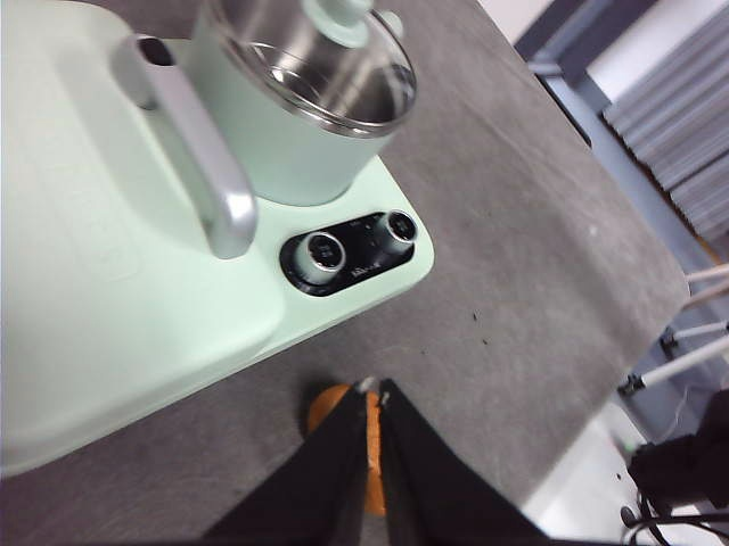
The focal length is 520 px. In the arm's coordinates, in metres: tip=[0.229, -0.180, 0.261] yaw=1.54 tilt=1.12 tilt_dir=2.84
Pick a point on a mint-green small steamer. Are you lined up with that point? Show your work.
Mint-green small steamer: at (286, 137)
Where the gripper would land, going straight down: below the picture
Offset right in the picture ≈ -0.009 m
Offset up in the picture ≈ 0.219 m
Picture right, in the arm's axes = (cos(yaw), sin(yaw)) = (cos(1.54), sin(1.54)) = (0.031, 1.000)
Picture up, in the arm's axes = (-sin(yaw), cos(yaw)) = (-1.000, 0.031)
Move = offset right × picture right + offset up × picture up = -0.009 × (0.031, 1.000) + 0.219 × (-1.000, 0.031) = (-0.219, -0.002) m
New position = tip + move = (0.229, -0.180) + (-0.219, -0.002) = (0.010, -0.182) m
Length of the move = √((-0.219)² + (-0.002)²) = 0.219 m
Lined up (within 0.02 m)? 0.219 ≥ 0.02, so no
